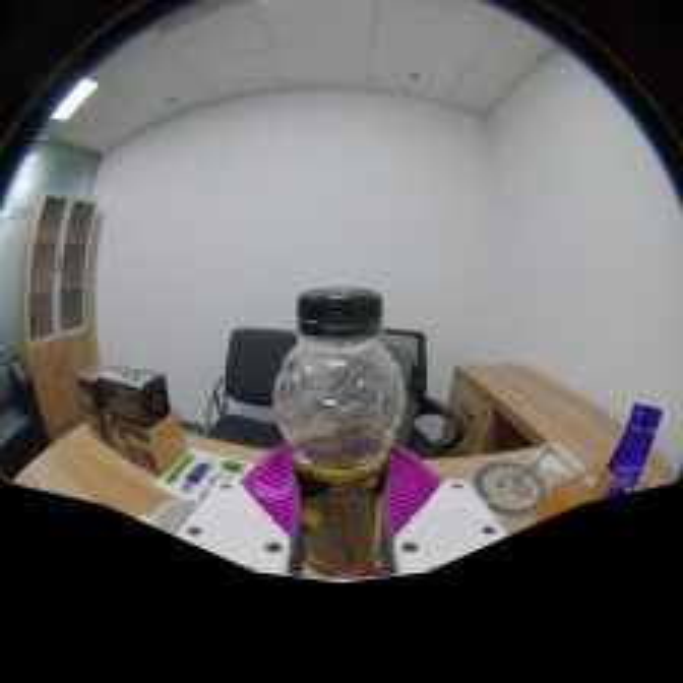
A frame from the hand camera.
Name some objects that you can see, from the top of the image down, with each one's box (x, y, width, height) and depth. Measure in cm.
1. black office chair: [204, 329, 92, 119]; 129.6 cm
2. black office chair: [378, 329, 89, 131]; 121.2 cm
3. wooden desk: [448, 363, 229, 125]; 70.8 cm
4. black box: [101, 366, 70, 61]; 30.5 cm
5. brown cardboard box: [104, 412, 85, 64]; 32.7 cm
6. brown cardboard box: [433, 445, 152, 89]; 35.5 cm
7. white printed paper: [156, 448, 97, 52]; 35.7 cm

